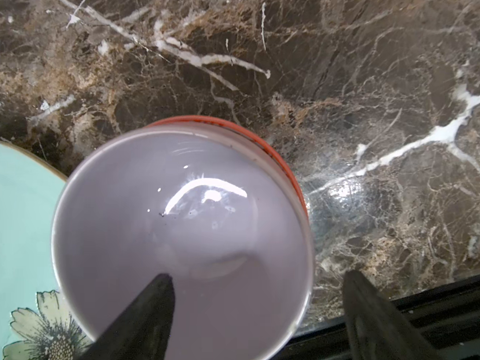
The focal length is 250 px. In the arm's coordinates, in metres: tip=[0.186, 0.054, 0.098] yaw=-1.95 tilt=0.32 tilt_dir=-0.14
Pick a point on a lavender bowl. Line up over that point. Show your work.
Lavender bowl: at (175, 224)
Going straight down, the gripper lands at: (264, 222)
Gap right in the image ≈ -0.054 m
Gap up in the image ≈ -0.003 m
Image right, in the arm's axes = (cos(yaw), sin(yaw)) = (cos(-1.95), sin(-1.95)) = (-0.370, -0.929)
Image up, in the arm's axes = (-sin(yaw), cos(yaw)) = (0.929, -0.370)
Move = gap right × image right + gap up × image up = -0.054 × (-0.370, -0.929) + (-0.003) × (0.929, -0.370) = (0.017, 0.051) m
New position = tip + move = (0.186, 0.054) + (0.017, 0.051) = (0.203, 0.105) m
Length of the move = √(0.017² + 0.051²) = 0.054 m
Lined up before moving (within 0.02 m)? 0.054 ≥ 0.02, so no
